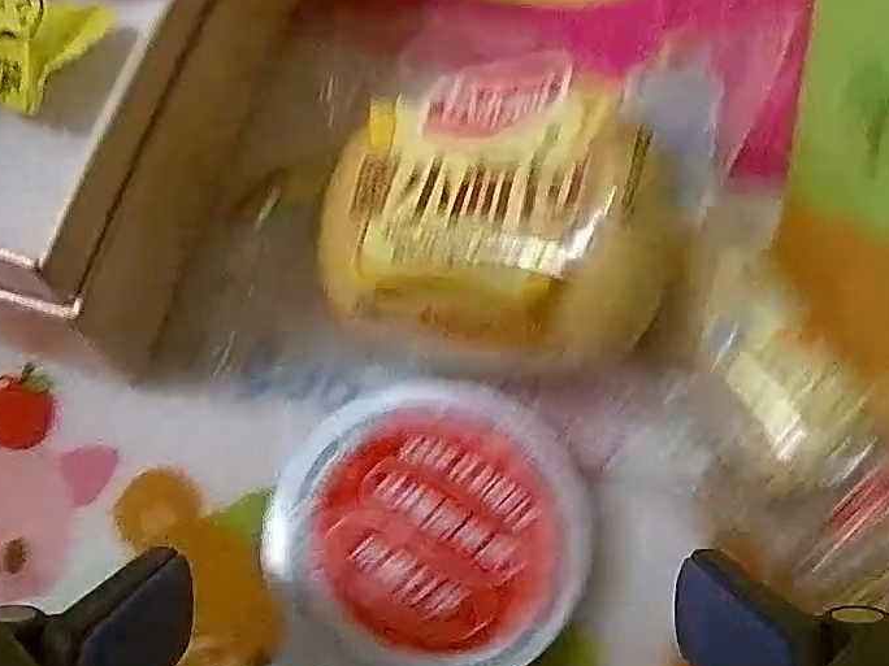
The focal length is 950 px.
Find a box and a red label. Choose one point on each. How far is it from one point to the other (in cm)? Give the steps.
Box: at (38, 187), depth ≈ 20.9 cm
Red label: at (434, 522), depth ≈ 17.7 cm
Offset across the image ≈ 11.5 cm
Depth offset = 20.9 - 17.7 = 3.2 cm
Straight-line distance = √(offset across the image² + depth offset²) = √(11.5² + 3.2²) = 11.9 cm
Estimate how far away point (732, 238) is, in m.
0.212
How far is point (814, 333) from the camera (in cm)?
20.4
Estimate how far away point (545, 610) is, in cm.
17.3
